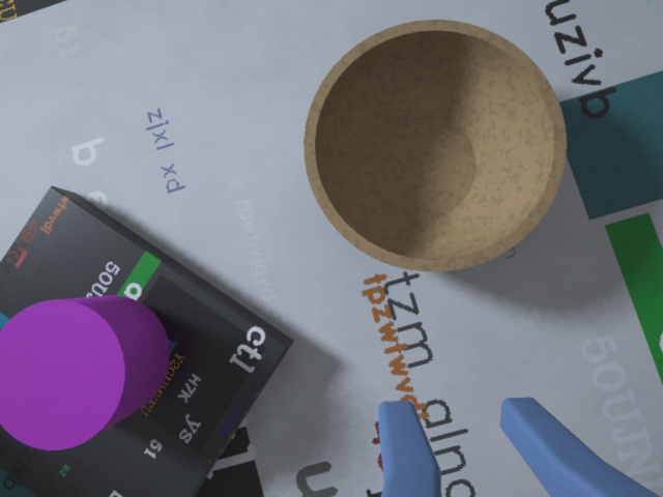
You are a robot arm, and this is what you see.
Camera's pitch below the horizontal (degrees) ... 84
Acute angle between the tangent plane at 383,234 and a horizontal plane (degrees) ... 46
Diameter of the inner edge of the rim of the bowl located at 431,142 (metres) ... 0.088
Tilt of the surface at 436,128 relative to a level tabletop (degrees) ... 0
